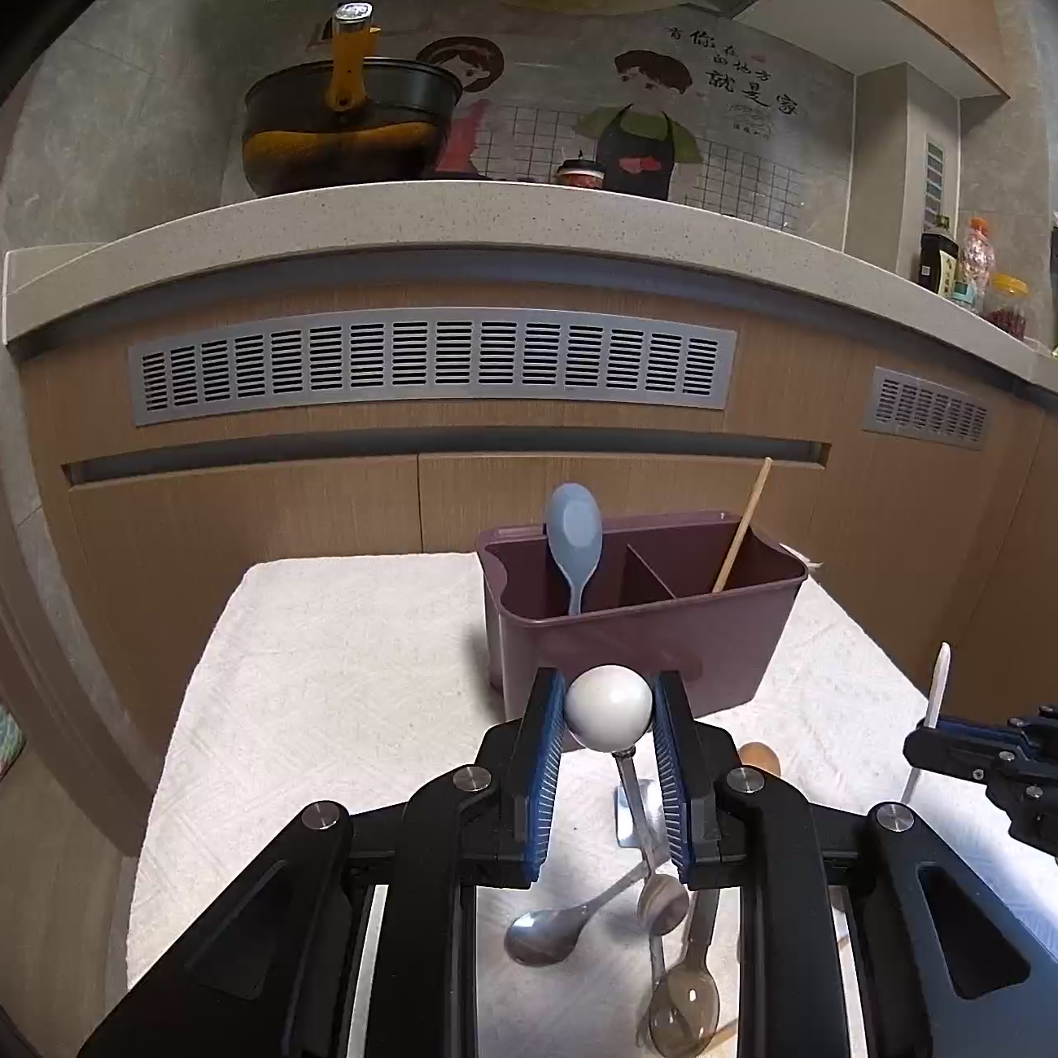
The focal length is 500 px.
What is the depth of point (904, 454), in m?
0.564
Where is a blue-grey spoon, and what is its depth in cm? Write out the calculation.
Location: (573, 529)
Edge pixels: (549, 548), (601, 548)
Apparent size = 601 - 549 = 52 px
Actual size ≈ 3.0 cm
Distance = focal length × actual size / apparent size = 500 × 3.0 / 52 = 28.8 cm
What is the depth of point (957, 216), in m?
0.752
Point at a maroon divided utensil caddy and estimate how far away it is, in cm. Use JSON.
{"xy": [604, 644], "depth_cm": 24.3}
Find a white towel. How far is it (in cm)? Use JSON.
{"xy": [319, 692], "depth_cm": 28.4}
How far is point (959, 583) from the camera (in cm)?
73.8
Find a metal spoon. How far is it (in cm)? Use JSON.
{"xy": [608, 706], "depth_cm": 10.9}
